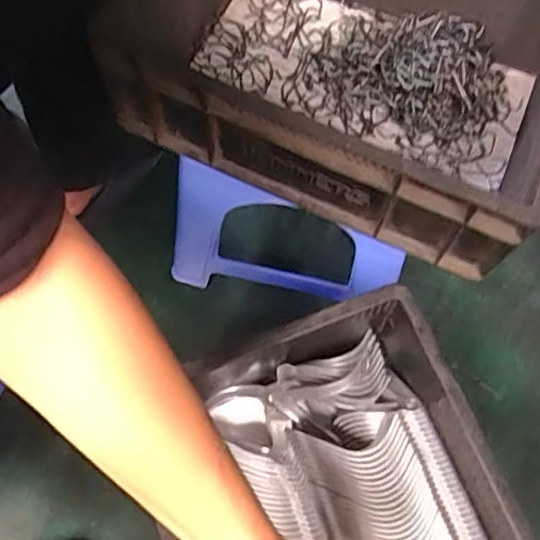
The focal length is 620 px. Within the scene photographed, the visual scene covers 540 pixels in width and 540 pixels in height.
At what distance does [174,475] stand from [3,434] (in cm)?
40.7

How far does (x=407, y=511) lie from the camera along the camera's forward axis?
1.657 ft

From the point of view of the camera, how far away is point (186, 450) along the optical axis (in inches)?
12.59

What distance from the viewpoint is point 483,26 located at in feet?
1.772

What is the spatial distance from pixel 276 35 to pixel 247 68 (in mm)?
48

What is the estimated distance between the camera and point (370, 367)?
55.4cm

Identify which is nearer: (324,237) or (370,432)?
(370,432)

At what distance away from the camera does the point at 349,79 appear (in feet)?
1.817

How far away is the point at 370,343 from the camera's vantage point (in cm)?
57.4

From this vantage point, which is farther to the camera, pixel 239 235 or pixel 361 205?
pixel 239 235

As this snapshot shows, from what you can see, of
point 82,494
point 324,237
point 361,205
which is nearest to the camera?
point 361,205

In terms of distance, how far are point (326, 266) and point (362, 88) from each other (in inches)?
11.63

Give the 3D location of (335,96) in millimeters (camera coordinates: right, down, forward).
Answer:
(60, -157, 554)

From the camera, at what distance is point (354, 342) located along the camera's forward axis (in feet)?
1.866

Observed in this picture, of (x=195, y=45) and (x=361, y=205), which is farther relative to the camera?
(x=195, y=45)

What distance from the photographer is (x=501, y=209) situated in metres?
0.388

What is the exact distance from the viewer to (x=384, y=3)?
571 millimetres

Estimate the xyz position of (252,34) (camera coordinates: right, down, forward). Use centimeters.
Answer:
(-1.7, -22.4, 57.7)

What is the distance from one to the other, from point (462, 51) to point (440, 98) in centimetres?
4.6

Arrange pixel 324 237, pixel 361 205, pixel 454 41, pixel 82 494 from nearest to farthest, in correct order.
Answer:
1. pixel 361 205
2. pixel 454 41
3. pixel 82 494
4. pixel 324 237

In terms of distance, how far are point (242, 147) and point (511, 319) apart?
0.444m

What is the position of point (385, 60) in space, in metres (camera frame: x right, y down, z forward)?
(0.104, -0.187, 0.543)

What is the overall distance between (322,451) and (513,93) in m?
0.358
